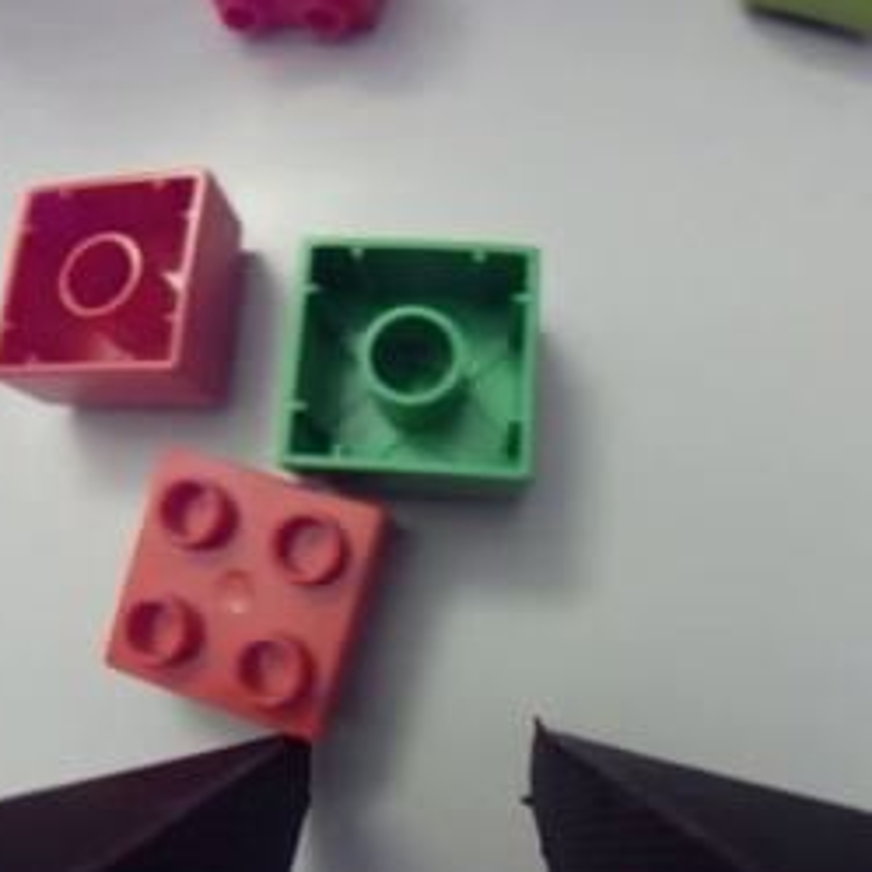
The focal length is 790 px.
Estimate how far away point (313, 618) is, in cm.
10.2
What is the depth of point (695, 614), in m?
0.114
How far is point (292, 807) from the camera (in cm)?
10.0
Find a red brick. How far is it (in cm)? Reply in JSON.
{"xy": [117, 288], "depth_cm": 11.1}
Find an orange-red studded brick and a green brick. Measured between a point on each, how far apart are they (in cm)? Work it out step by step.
Orange-red studded brick: at (253, 586), depth ~ 10.3 cm
Green brick: at (411, 351), depth ~ 10.6 cm
Gap in the image plane ~ 3.8 cm
Depth gap = 10.6 - 10.3 = 0.3 cm
Straight-line distance = sqrt(gap in the image plane**2 + depth gap**2) = sqrt(3.8**2 + 0.3**2) = 3.8 cm
